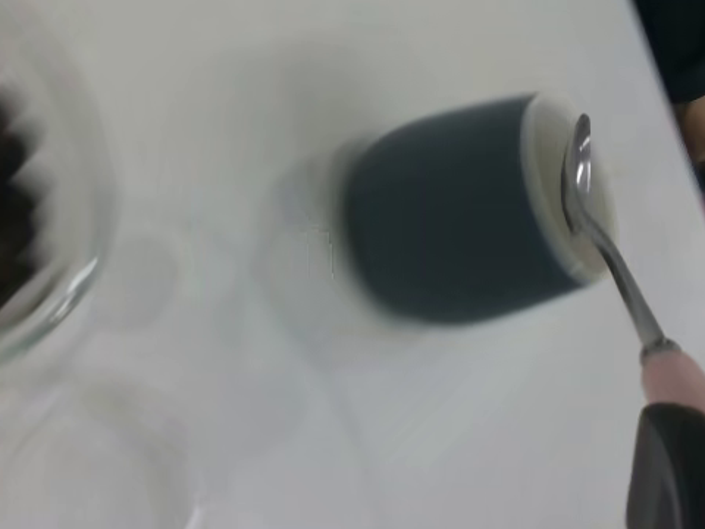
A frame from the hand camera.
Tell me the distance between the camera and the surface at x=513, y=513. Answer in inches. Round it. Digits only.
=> 17
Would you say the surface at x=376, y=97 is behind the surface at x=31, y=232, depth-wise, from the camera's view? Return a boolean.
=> True
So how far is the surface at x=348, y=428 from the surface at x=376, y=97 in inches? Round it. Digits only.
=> 6
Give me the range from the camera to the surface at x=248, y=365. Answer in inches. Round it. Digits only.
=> 12
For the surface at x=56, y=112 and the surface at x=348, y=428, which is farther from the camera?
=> surface at x=348, y=428
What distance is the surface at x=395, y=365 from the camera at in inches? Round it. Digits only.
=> 15
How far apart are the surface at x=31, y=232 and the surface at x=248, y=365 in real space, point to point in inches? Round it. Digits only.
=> 6
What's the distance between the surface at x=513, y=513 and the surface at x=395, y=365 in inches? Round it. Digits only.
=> 4
